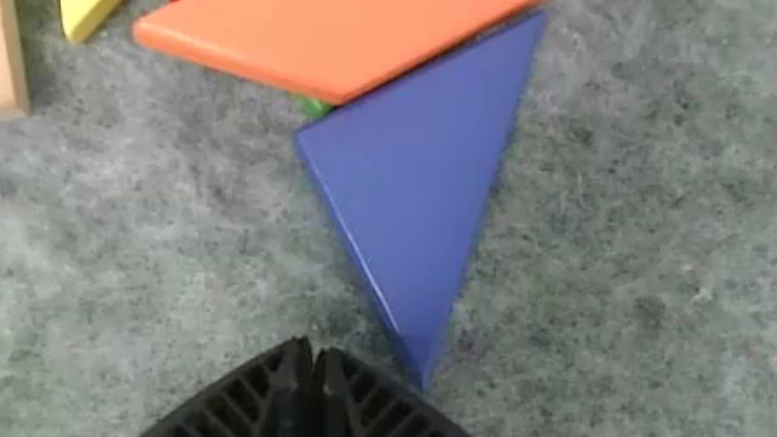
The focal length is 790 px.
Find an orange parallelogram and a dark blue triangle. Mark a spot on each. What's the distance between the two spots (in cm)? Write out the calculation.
Orange parallelogram: pixel (358, 0), depth ≈ 12.5 cm
Dark blue triangle: pixel (418, 191), depth ≈ 12.8 cm
Offset in the image plane ≈ 3.2 cm
Depth offset = 12.8 − 12.5 = 0.3 cm
Distance = √(offset in the image plane² + depth offset²) = √(3.2² + 0.3²) = 3.2 cm
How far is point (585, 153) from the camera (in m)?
0.14
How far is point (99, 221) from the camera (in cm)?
13.3
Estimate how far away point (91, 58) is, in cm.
13.6
